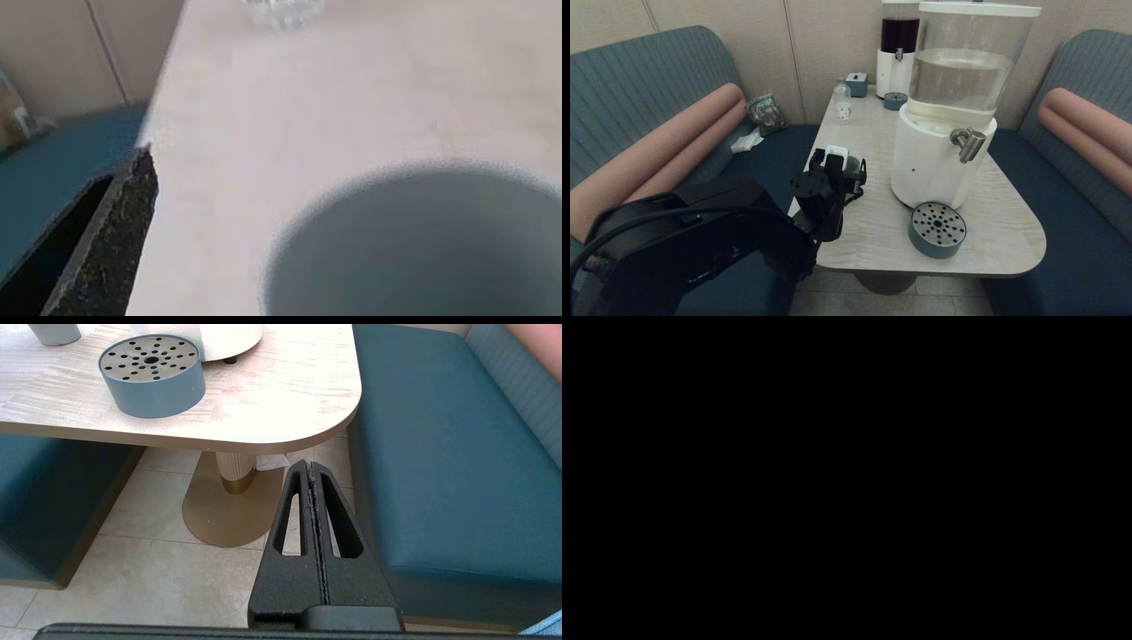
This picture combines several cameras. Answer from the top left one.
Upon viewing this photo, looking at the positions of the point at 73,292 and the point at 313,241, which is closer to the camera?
the point at 73,292

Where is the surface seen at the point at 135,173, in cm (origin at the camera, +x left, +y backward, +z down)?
(2.6, -12.5, 0.3)

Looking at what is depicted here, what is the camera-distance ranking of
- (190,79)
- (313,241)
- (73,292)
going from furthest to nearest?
1. (190,79)
2. (313,241)
3. (73,292)

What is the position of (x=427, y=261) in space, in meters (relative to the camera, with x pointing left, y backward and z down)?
(-0.037, -0.173, 0.027)

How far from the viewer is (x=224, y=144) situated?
17.08 inches

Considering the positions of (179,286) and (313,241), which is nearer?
(313,241)

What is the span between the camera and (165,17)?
1188mm

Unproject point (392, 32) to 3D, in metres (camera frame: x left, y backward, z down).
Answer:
(-0.085, -0.525, -0.094)

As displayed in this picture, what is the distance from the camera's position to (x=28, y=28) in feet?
3.887

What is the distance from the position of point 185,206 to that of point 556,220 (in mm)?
263

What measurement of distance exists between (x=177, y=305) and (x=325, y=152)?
13.2cm

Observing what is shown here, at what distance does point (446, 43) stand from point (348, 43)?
0.075 m

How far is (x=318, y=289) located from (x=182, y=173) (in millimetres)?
258

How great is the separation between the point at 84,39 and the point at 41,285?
3.800 feet

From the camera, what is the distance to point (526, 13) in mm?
508

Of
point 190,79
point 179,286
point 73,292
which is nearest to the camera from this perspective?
point 73,292

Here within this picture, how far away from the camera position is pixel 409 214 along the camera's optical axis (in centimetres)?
16.7

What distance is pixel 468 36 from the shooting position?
1.629ft

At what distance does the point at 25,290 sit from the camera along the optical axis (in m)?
0.097

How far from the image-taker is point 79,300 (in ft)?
0.314

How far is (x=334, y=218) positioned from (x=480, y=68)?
1.044 feet

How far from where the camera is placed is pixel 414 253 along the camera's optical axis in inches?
6.79

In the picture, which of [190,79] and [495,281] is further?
[190,79]
